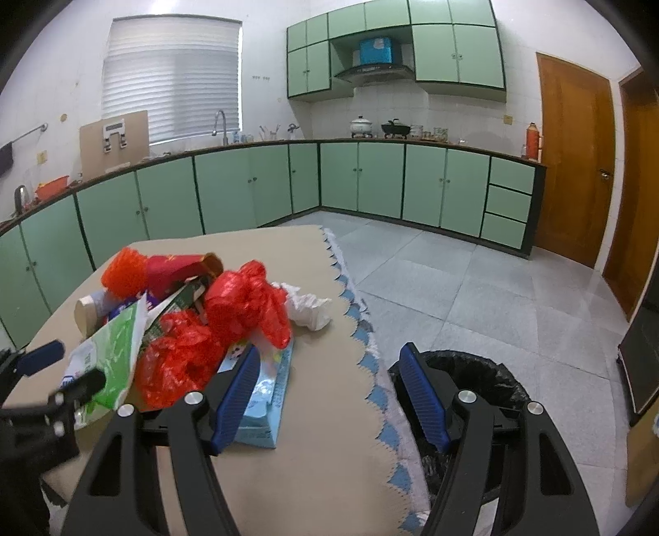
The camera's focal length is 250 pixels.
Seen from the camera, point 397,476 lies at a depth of 13 centimeters.
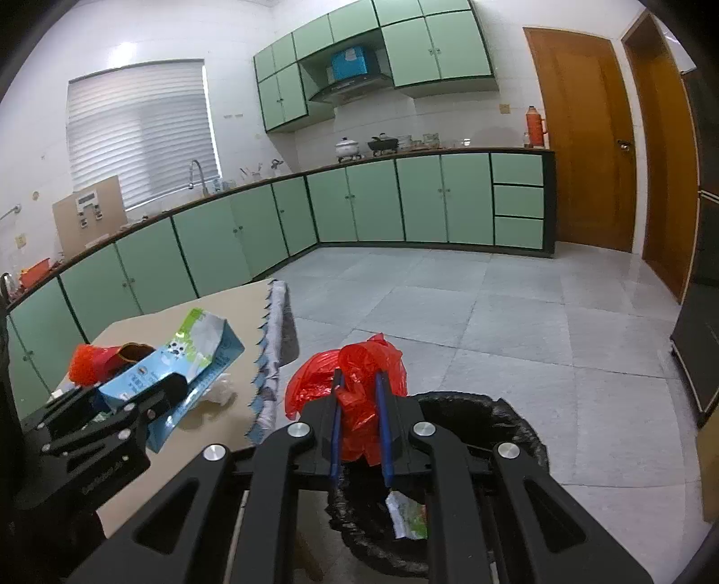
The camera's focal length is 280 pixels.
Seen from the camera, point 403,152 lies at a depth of 194 centimeters.
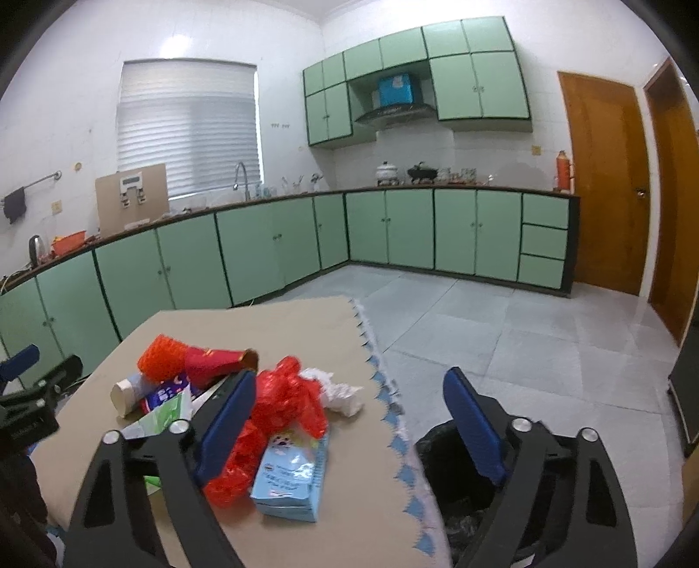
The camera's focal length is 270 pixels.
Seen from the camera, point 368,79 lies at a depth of 213 centimeters.
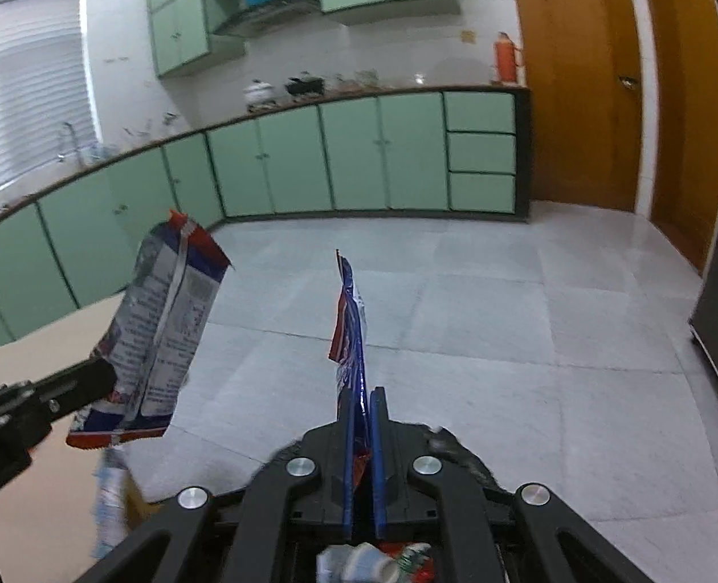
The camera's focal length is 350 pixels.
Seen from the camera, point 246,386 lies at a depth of 102 centimeters.
